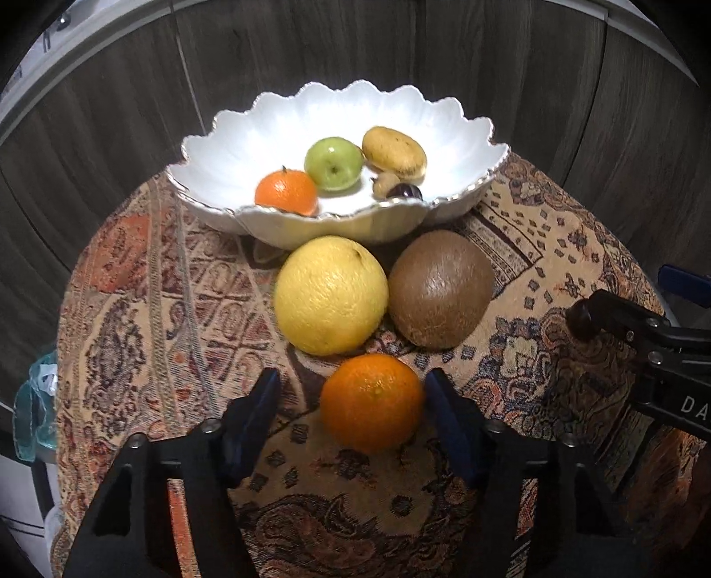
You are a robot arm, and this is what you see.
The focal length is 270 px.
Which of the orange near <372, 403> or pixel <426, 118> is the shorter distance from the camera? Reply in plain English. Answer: Should be the orange near <372, 403>.
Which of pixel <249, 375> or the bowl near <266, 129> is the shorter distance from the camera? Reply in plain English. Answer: Should be pixel <249, 375>.
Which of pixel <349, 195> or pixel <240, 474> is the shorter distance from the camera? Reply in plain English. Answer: Should be pixel <240, 474>.
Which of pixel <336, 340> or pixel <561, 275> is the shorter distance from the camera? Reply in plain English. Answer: Should be pixel <336, 340>.
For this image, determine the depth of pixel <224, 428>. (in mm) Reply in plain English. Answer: That's 72 millimeters.
